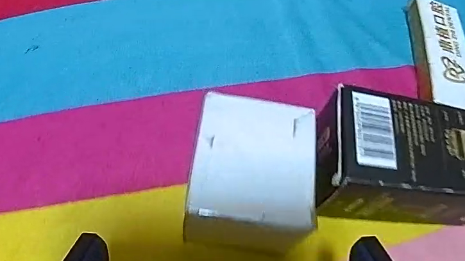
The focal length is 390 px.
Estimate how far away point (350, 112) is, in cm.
12.8
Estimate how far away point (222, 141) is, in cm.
12.3
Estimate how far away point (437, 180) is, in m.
0.121
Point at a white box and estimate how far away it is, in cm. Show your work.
Pixel: (253, 166)
Edge pixels: (192, 165), (314, 181)
Size in the image = sqrt((314 - 192)**2 + (181 - 165)**2) = 123 px
Physical size ~ 3.8 cm
Depth = focal length * physical size / size in the image = 390 * 3.8 / 123 = 12.0 cm
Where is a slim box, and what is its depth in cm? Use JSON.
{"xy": [392, 157], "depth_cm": 12.2}
